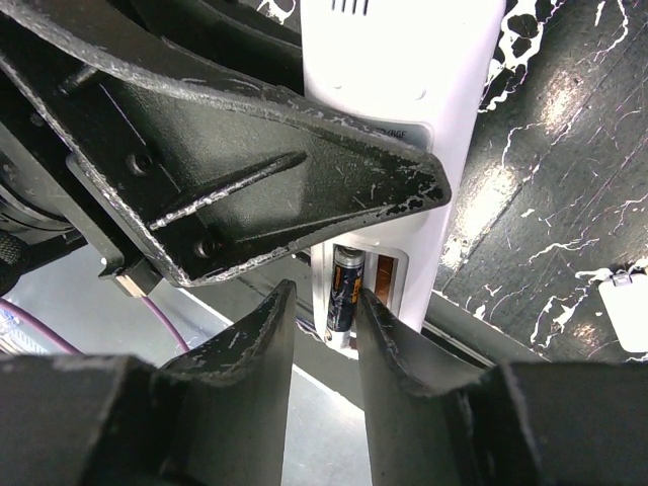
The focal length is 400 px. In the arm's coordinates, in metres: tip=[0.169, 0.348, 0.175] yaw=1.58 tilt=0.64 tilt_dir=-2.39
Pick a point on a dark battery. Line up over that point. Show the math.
Dark battery: pixel (347, 260)
Spot straight below the gripper: (323, 298)
Error right in the image ≈ 0.012 m
Error up in the image ≈ 0.021 m
Image right, in the arm's axes = (cos(yaw), sin(yaw)) = (cos(1.58), sin(1.58)) = (-0.009, 1.000)
Image up, in the arm's axes = (-sin(yaw), cos(yaw)) = (-1.000, -0.009)
Move = error right × image right + error up × image up = 0.012 × (-0.009, 1.000) + 0.021 × (-1.000, -0.009) = (-0.021, 0.012) m
Target = tip + move = (0.169, 0.348) + (-0.021, 0.012) = (0.148, 0.360) m
Distance to move = √((-0.021)² + 0.012²) = 0.024 m
Already lined up (within 0.02 m)? 0.024 ≥ 0.02, so no
